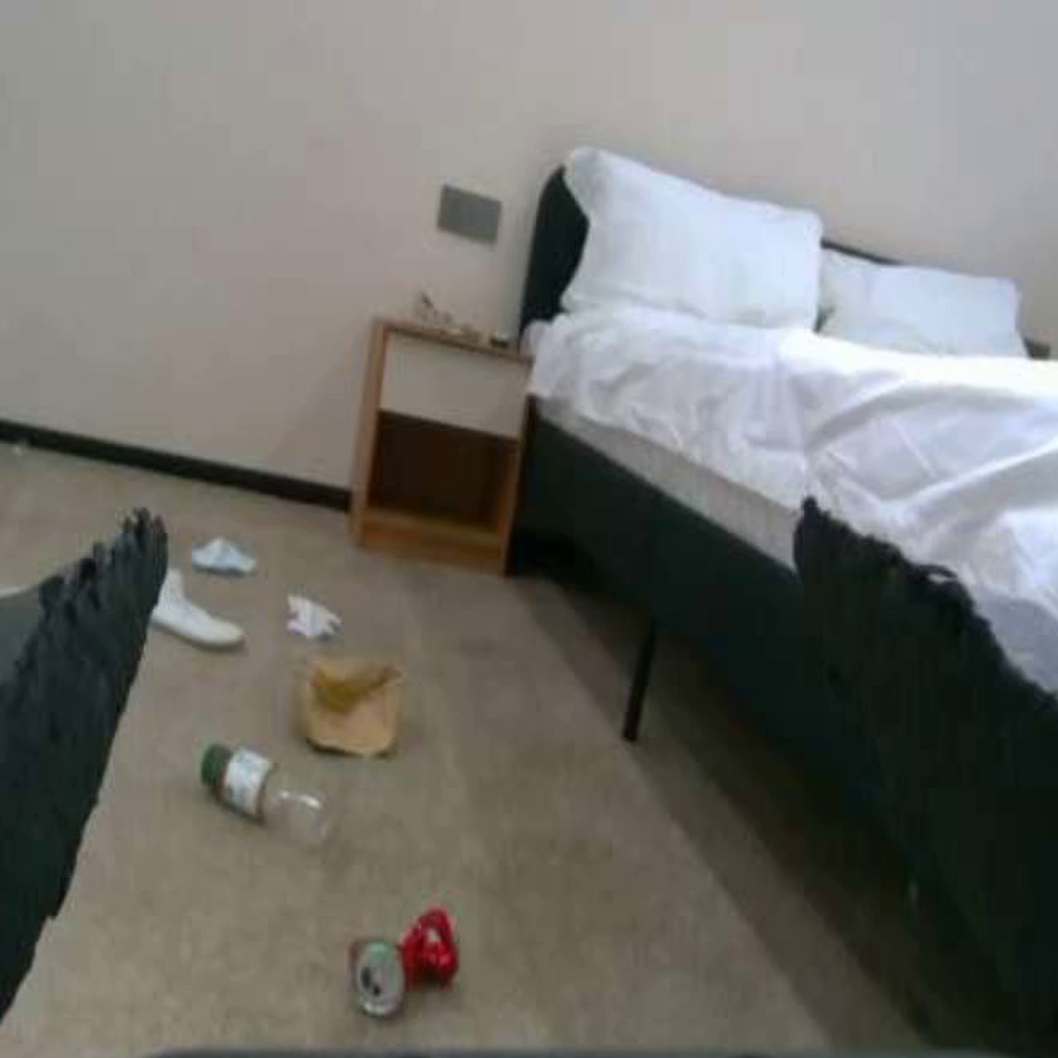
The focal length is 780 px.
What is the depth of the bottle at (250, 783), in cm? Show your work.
Real size ≈ 17.2 cm
Endpoints: (202, 758), (330, 825)
Size in pixels = √((330 − 202)² + (825 − 758)²) = 144 px
Depth = focal length × real size / size in pixels = 780 × 17.2 / 144 = 93.2 cm
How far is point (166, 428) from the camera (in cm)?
216.6
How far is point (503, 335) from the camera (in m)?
2.287
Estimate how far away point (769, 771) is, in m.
1.365
